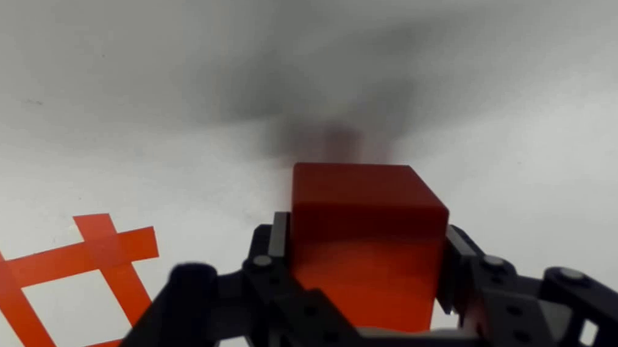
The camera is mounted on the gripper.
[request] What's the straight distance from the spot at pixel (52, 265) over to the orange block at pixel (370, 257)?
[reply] Around 173 mm.
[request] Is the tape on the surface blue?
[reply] No, it's red-orange
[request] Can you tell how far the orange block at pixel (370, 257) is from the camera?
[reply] Around 141 mm.
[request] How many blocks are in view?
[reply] One
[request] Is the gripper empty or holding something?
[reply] Holding something
